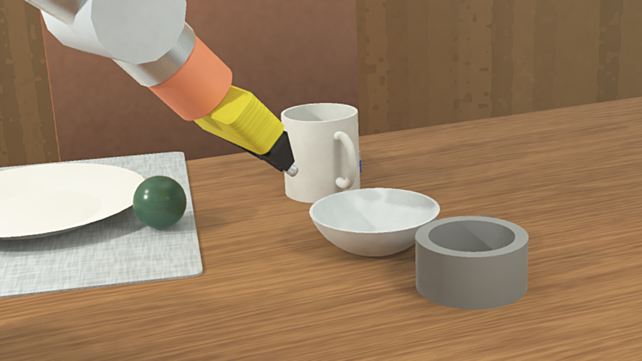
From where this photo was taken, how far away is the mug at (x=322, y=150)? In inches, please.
I'd say 42.4 inches.
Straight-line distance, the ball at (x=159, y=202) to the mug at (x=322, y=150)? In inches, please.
Close to 7.6 inches.
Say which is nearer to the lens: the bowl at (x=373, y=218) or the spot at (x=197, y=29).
The bowl at (x=373, y=218) sits closer.
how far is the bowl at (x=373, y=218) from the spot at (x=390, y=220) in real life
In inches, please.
That's roughly 0.7 inches.
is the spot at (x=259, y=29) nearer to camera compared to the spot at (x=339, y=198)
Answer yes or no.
no
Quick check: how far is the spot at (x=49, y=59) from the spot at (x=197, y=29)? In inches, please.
13.8 inches or so.
